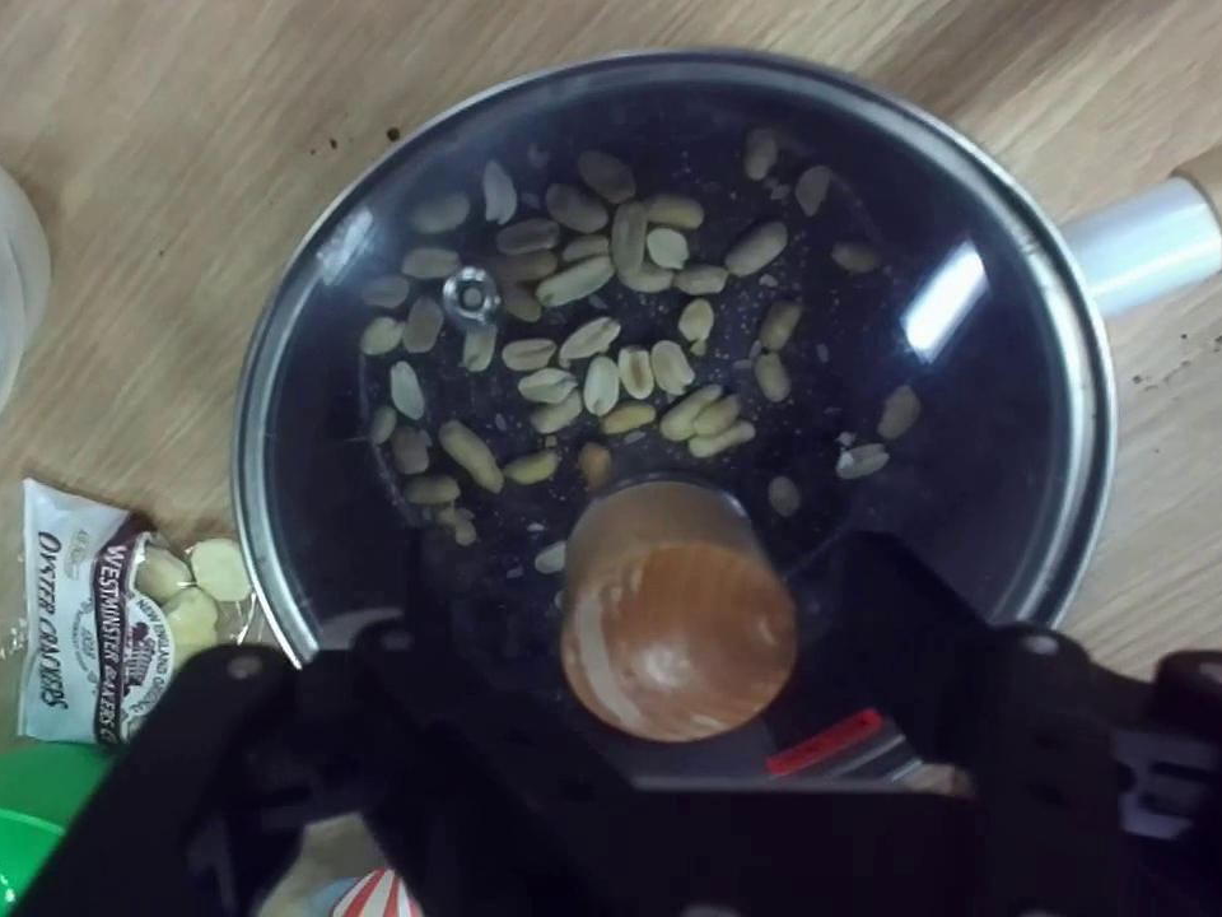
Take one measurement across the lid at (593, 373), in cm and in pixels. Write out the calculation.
Real size ≈ 15.9 cm
Opposite edges: (289, 270), (1091, 542)
Size in pixels = √((1091 − 289)² + (542 − 270)²) = 847 px
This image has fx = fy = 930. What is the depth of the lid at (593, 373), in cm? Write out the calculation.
Distance from the camera = focal length × real size / size in pixels = 930 × 15.9 / 847 = 17.5 cm
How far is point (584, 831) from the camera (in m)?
0.08
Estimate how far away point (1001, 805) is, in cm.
8.4
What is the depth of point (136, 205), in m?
0.26
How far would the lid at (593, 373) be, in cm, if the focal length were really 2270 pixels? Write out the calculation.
Distance from the camera = focal length × real size / size in pixels = 2270 × 15.9 / 847 = 42.6 cm
